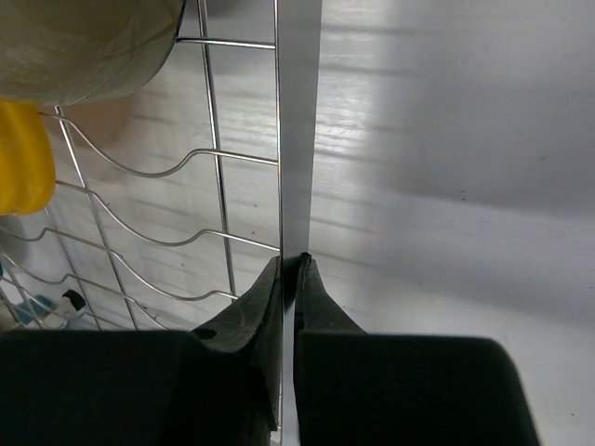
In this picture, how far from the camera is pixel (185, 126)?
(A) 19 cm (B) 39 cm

(A)

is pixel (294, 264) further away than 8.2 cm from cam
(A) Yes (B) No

(A)

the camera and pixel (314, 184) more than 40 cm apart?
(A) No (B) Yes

(A)

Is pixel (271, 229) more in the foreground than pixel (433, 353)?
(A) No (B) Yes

(A)

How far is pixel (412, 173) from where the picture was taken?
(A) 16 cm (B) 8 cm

(A)

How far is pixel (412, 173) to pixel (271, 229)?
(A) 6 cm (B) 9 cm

(B)

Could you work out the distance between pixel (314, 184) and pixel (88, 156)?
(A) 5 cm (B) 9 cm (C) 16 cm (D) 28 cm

(C)

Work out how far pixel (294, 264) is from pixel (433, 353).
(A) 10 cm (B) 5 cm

(A)

